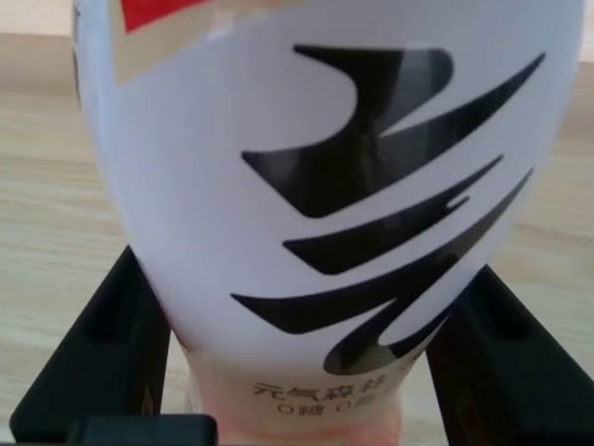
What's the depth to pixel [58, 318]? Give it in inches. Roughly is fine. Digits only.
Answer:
8
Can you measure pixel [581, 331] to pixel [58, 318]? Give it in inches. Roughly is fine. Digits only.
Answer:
10
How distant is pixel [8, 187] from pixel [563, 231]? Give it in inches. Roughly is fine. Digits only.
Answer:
13
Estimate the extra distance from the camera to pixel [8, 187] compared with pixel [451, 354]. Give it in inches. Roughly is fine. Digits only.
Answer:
7
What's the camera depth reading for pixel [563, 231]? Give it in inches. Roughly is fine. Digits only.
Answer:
10
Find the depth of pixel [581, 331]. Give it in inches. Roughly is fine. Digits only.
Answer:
8
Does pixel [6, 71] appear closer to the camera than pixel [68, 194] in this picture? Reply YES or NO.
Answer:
NO.
